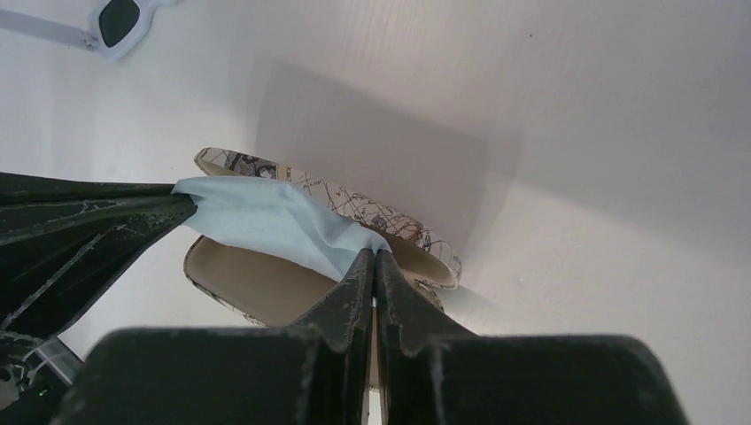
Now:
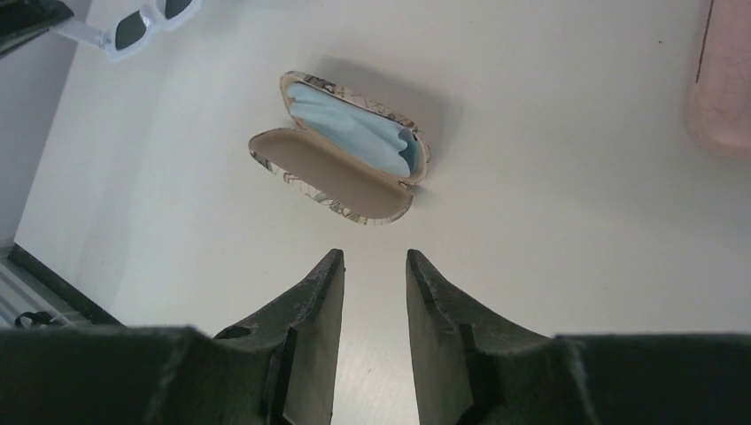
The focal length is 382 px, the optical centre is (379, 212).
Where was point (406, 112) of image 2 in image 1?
[410, 188]
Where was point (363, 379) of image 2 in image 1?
out of view
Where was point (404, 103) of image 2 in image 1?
[407, 172]
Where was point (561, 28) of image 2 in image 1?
[714, 73]
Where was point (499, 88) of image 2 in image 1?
[570, 175]
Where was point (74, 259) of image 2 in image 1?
hidden
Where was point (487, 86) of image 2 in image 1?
[549, 168]
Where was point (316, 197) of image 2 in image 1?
hidden
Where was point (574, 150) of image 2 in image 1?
[697, 314]
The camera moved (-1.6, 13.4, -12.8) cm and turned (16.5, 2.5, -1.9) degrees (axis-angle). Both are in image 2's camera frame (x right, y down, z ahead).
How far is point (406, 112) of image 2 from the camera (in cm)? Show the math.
Same point in image 1: (410, 188)
Lens distortion: small
Corrected for the turn = (410, 188) rotated by (-16.5, -2.5, 1.9) degrees = (393, 300)
Disparity in y = 300 - 112 = 188 px
Pixels from centre = 300 - 212 = 88 px
Depth = (focal length * move down - pixels from centre * move ahead) / disparity = (382 * 13.4 - 88 * (-12.8)) / 188 = (5118.8 - (-1126.4)) / 188 = 6245.2 / 188 = 33.2 cm
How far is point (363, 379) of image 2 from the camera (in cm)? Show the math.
Same point in image 1: out of view, so can't triangulate
Depth ~ 31.4 cm
